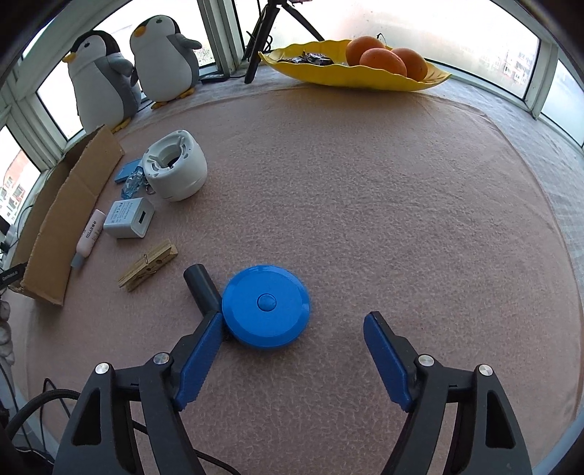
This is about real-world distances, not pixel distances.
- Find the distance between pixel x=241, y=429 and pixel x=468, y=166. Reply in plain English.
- Just about 306 mm.
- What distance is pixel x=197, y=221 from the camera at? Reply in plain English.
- Around 173 mm.
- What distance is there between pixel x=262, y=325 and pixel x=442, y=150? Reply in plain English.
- ~243 mm
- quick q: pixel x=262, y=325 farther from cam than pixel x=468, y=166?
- no
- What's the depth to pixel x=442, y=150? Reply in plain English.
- Looks like 186 mm.
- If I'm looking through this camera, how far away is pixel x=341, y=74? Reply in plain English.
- It's 207 mm away.
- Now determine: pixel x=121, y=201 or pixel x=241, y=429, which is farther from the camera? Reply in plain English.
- Pixel x=121, y=201 is further.
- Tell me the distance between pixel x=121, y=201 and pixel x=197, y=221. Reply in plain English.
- About 93 mm apart.
